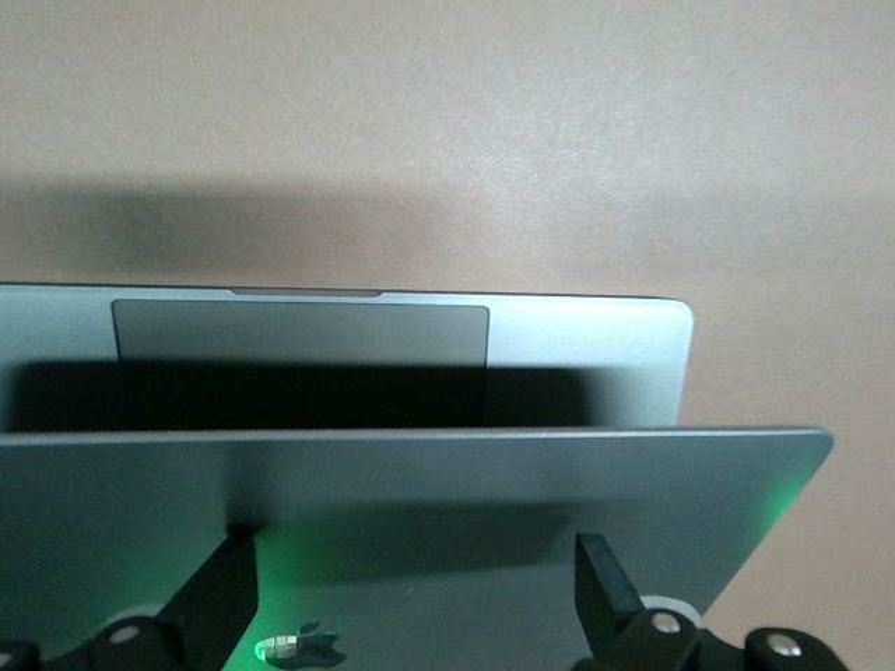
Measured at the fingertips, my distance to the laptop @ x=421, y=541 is 0.013 metres.
